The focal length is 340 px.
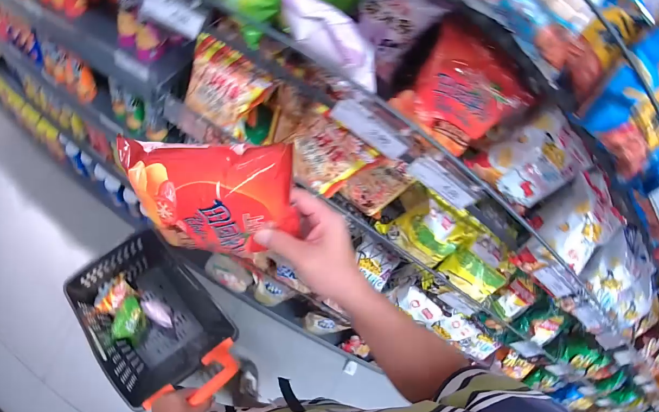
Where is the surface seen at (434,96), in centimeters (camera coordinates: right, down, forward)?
(14.9, -15.4, 43.6)

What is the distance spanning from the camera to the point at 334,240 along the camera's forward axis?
0.35 m

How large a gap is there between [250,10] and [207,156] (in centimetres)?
27.5

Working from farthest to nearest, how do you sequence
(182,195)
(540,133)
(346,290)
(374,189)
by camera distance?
1. (374,189)
2. (540,133)
3. (346,290)
4. (182,195)

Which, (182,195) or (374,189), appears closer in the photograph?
(182,195)

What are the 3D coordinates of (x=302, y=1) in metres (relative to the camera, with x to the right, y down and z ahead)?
(-0.029, -0.245, 0.346)

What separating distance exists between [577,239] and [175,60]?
0.85 m

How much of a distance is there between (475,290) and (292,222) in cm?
53.5

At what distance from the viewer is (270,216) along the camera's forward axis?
31.1cm

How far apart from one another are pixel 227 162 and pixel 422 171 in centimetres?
25.3

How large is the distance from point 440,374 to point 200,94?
23.13 inches

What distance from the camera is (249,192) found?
28.4 centimetres

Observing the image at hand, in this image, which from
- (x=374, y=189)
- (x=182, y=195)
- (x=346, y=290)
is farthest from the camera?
(x=374, y=189)

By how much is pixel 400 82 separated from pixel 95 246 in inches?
50.09

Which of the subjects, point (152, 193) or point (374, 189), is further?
point (374, 189)

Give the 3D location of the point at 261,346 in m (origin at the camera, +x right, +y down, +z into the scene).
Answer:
(-0.285, 0.601, 1.320)

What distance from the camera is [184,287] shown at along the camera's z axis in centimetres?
128.4

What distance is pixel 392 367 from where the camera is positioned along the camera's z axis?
383mm

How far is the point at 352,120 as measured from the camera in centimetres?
40.8

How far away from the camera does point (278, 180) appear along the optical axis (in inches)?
11.40

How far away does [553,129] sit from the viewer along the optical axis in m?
0.44

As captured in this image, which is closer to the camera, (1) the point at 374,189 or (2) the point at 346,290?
(2) the point at 346,290

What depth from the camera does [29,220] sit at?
37.97 inches
